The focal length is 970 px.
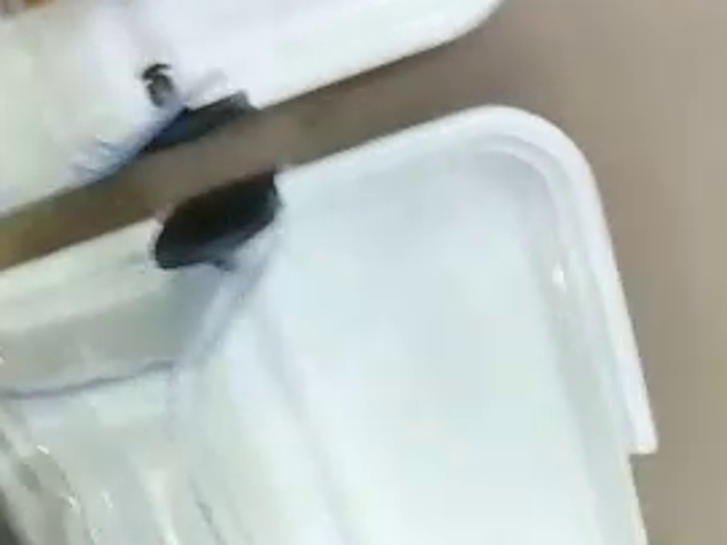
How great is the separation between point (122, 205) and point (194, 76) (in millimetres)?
70

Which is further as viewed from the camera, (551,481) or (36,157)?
(551,481)

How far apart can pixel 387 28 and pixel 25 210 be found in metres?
0.181

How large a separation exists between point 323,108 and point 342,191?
38 millimetres

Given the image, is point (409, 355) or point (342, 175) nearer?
point (342, 175)

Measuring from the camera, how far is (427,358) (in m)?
0.448

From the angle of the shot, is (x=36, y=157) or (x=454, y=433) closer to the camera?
(x=36, y=157)

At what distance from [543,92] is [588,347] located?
11.8cm

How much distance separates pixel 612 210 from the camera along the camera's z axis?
1.414 ft

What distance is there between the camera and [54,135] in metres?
0.405

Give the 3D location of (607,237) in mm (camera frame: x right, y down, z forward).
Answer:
(105, -15, 410)

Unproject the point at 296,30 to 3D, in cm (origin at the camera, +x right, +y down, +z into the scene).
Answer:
(-2.6, -9.8, 38.6)

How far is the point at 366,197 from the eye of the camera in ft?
1.349

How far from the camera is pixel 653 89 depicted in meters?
0.411

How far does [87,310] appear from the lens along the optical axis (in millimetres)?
436

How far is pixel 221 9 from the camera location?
38.6cm

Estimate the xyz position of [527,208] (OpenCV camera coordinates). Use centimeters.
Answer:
(7.1, -2.8, 41.7)

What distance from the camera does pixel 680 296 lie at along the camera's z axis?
444mm

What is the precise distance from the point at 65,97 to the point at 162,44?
0.162 feet

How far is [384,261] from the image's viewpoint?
427mm
